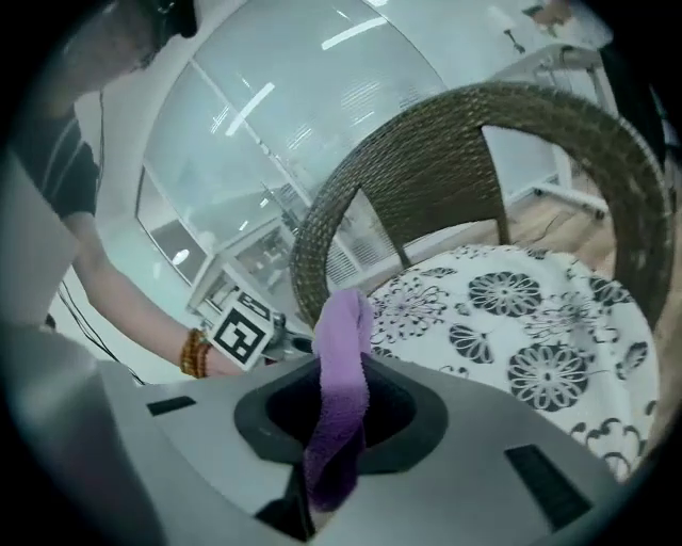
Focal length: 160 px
what is distance of pixel (351, 174) to the camera
(Unit: m)
0.335 metres.
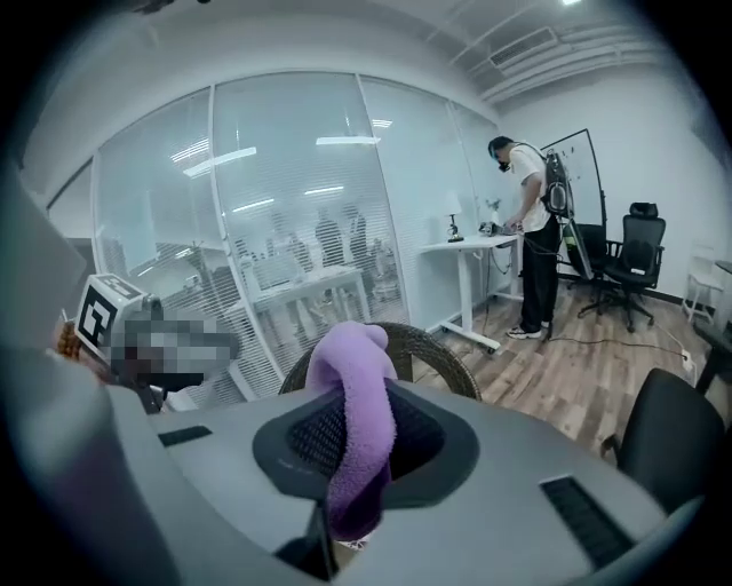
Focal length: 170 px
what is distance of pixel (329, 205) to the camera
(Unit: m)
1.070 metres.
